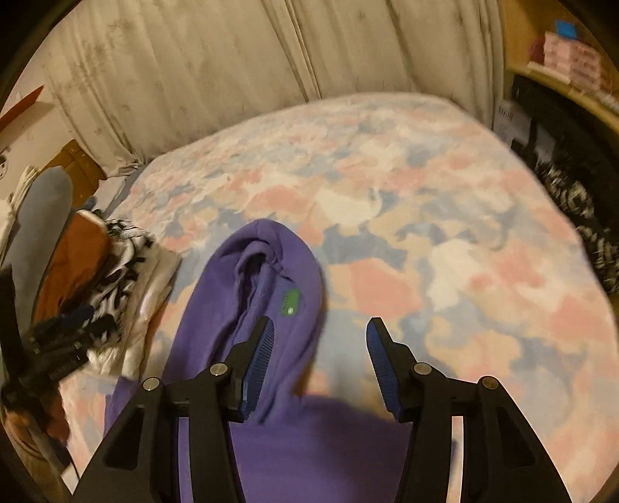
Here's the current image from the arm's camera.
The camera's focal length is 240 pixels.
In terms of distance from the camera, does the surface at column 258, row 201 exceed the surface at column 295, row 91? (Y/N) N
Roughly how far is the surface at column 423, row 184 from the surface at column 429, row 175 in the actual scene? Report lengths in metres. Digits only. 0.041
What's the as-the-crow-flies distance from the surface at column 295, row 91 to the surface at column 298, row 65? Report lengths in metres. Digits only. 0.142
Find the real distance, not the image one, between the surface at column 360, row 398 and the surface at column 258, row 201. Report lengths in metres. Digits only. 0.429
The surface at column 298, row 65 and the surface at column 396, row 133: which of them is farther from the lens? surface at column 298, row 65
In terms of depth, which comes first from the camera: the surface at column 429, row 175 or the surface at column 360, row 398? surface at column 360, row 398
